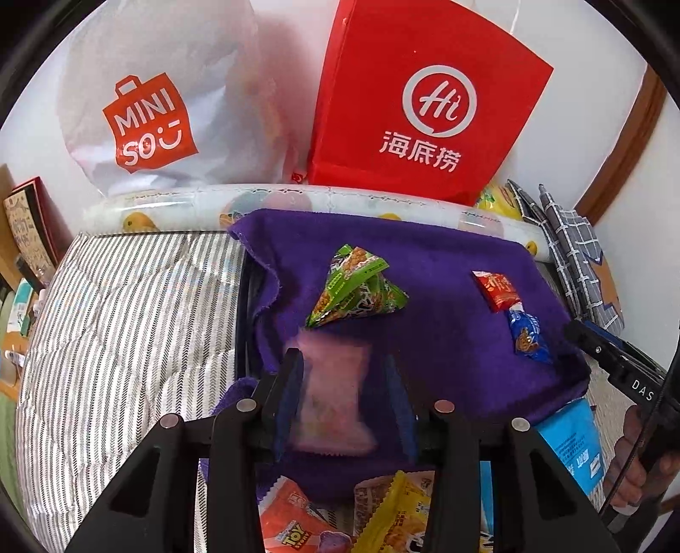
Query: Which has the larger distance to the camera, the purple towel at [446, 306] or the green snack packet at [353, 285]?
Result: purple towel
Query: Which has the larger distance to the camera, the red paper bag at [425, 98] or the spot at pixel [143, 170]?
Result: red paper bag at [425, 98]
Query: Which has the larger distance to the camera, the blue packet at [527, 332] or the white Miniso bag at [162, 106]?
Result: blue packet
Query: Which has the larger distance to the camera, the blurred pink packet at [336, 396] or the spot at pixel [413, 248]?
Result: spot at pixel [413, 248]
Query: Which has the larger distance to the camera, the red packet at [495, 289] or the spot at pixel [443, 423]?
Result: red packet at [495, 289]
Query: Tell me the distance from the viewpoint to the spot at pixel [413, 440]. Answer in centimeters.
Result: 6.3
